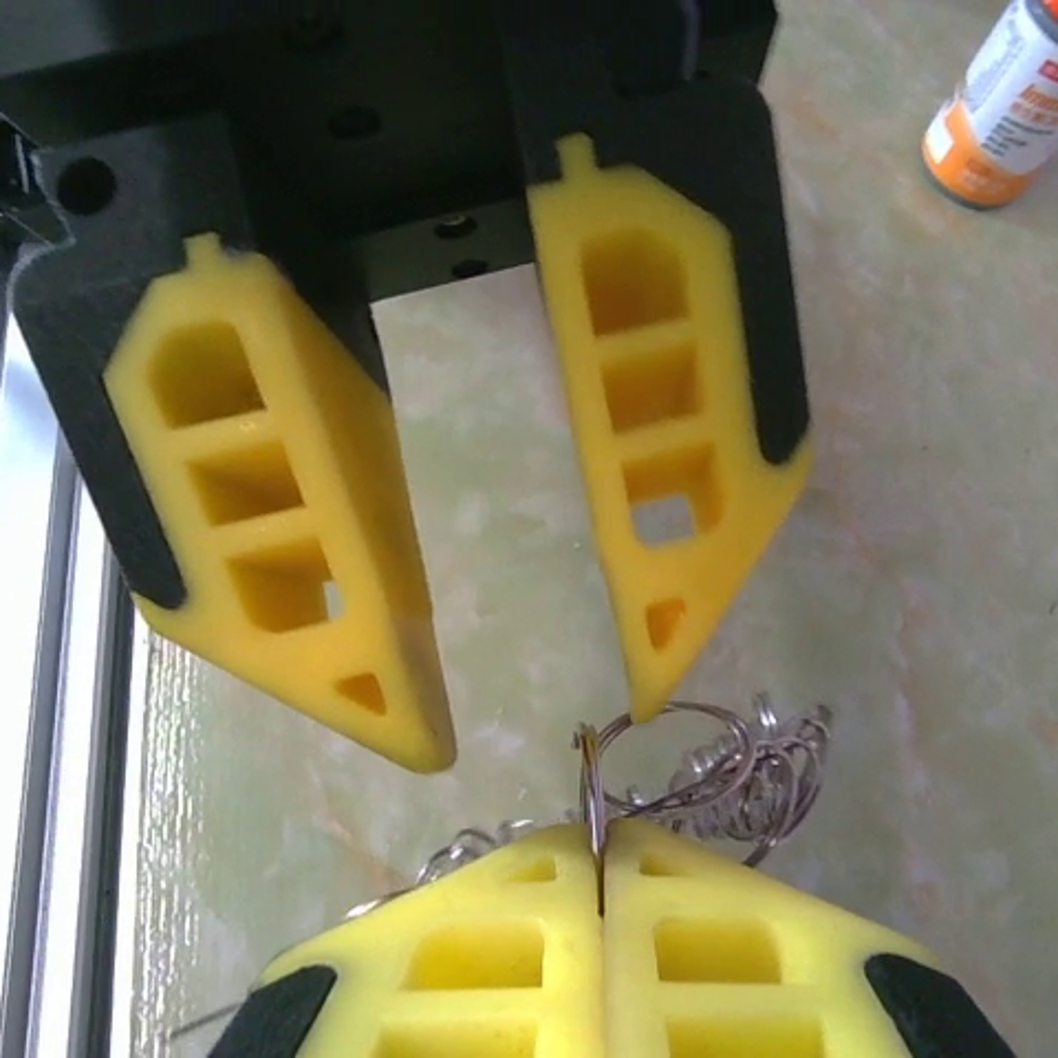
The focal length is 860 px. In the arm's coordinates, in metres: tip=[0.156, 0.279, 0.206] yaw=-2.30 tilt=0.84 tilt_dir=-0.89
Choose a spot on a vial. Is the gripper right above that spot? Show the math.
Vial: pixel (1050, 60)
Going straight down, the gripper lands at: (496, 884)
Gap right in the image ≈ 0.201 m
Gap up in the image ≈ 0.288 m
Image right, in the arm's axes = (cos(yaw), sin(yaw)) = (cos(-2.30), sin(-2.30)) = (-0.666, -0.746)
Image up, in the arm's axes = (-sin(yaw), cos(yaw)) = (0.746, -0.666)
Move = gap right × image right + gap up × image up = 0.201 × (-0.666, -0.746) + 0.288 × (0.746, -0.666) = (0.081, -0.342) m
Goal = tip + move = (0.156, 0.279) + (0.081, -0.342) = (0.237, -0.063) m
Distance to move = √(0.081² + (-0.342)²) = 0.351 m
Lined up (within 0.02 m)? 0.351 ≥ 0.02, so no
